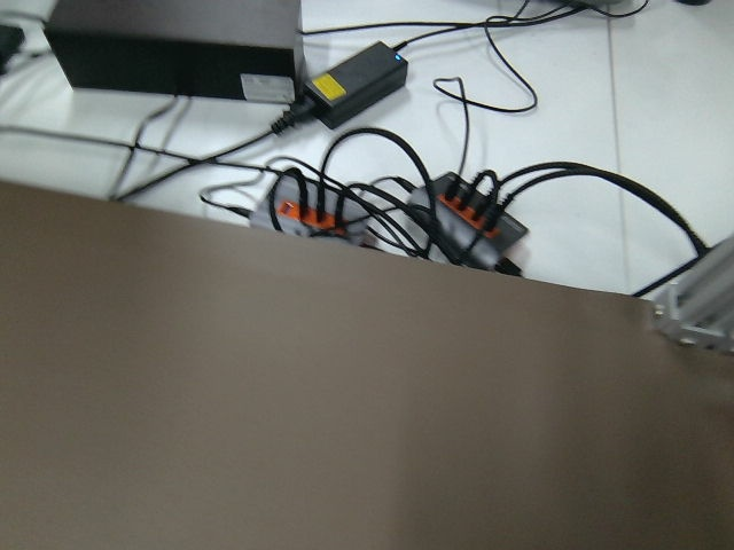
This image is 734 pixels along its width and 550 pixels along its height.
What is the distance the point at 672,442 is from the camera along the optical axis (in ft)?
1.097

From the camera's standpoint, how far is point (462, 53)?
24.04 inches

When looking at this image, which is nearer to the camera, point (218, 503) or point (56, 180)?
point (218, 503)

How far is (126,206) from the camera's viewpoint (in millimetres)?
376

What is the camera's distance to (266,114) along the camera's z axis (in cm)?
53.1

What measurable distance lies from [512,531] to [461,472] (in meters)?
0.041

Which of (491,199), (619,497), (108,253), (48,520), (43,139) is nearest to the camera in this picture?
(48,520)

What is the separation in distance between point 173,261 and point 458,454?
0.224 meters

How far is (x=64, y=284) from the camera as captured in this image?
0.348 meters

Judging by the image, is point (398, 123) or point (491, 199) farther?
point (398, 123)

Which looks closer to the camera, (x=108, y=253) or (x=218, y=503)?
(x=218, y=503)

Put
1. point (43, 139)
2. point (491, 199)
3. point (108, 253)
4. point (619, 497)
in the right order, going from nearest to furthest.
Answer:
point (619, 497) → point (108, 253) → point (491, 199) → point (43, 139)

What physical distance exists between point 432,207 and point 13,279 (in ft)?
1.021

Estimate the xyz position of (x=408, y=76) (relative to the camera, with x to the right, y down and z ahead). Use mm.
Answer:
(45, -220, 582)

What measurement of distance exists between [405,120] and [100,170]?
0.964ft

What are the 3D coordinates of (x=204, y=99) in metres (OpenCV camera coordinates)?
(-0.164, -0.181, 0.537)

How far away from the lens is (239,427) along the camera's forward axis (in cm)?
31.9

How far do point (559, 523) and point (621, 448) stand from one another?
63 mm

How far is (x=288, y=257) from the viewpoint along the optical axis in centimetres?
37.2

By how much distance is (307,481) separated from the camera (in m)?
0.309

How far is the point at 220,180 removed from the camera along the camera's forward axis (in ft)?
1.582

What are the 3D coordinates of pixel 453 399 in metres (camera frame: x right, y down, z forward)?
(0.054, 0.077, 0.338)

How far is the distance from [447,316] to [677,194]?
33.2 centimetres
